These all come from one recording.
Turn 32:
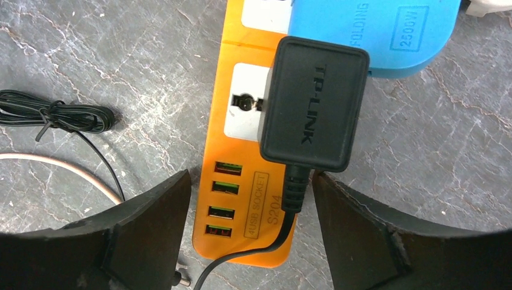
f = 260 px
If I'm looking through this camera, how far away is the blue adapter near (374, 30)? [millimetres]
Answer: about 90 millimetres
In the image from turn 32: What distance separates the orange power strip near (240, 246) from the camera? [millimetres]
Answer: about 126 millimetres
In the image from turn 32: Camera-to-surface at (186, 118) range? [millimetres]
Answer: about 151 millimetres
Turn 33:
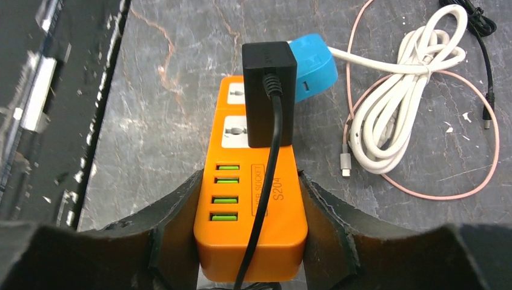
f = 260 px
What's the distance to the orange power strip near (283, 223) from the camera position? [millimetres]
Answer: about 110 millimetres
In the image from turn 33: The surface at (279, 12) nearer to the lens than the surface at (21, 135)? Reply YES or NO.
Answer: NO
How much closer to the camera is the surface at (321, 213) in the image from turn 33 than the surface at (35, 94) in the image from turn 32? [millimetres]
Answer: 58 millimetres
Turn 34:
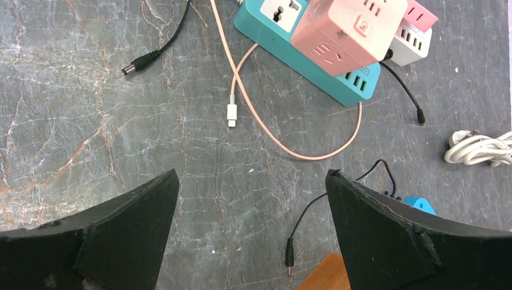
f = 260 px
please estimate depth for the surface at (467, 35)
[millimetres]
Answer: about 412 millimetres
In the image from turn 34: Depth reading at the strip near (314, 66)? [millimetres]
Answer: about 254 millimetres
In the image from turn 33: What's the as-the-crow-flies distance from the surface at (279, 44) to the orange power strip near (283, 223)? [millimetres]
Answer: about 89 millimetres
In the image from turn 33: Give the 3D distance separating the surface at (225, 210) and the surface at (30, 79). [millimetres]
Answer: about 242 millimetres
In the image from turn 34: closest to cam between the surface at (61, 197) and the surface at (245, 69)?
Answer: the surface at (61, 197)
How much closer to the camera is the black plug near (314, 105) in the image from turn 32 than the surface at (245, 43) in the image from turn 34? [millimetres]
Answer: 186 millimetres
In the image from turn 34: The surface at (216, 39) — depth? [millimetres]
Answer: about 246 millimetres
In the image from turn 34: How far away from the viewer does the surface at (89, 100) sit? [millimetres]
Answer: about 200 millimetres
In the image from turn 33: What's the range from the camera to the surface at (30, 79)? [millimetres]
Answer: about 234 millimetres
